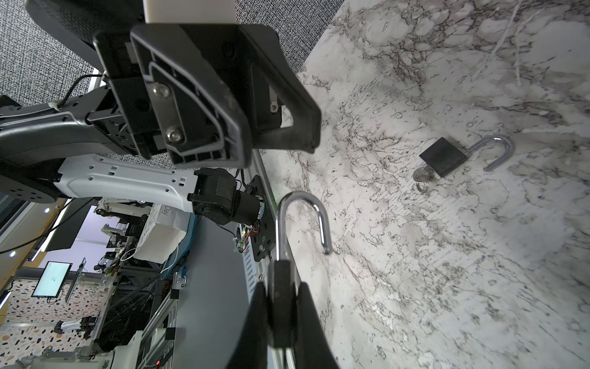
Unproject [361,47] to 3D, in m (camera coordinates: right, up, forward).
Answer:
(0.144, 0.232, 0.395)

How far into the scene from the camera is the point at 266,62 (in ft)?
0.291

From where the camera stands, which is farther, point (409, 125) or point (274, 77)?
point (409, 125)

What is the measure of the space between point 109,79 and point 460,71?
12.98 inches

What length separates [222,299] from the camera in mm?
469

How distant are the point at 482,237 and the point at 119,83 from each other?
0.920 feet

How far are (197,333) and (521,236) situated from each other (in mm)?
614

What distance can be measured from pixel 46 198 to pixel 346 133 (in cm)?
47.2

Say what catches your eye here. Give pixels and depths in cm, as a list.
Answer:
- loose open padlock (441, 156): 21.5 cm
- raised padlock (283, 271): 8.3 cm

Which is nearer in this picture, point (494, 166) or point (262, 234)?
point (494, 166)

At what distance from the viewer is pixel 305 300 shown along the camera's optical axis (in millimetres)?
79

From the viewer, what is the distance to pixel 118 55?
10.0cm

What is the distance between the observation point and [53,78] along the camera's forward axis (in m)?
0.486

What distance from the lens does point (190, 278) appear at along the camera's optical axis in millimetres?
656

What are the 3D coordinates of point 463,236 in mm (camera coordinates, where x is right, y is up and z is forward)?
(163, -51, 189)

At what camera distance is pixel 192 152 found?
0.102m

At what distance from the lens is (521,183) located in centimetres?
17.2

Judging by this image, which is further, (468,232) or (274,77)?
(468,232)
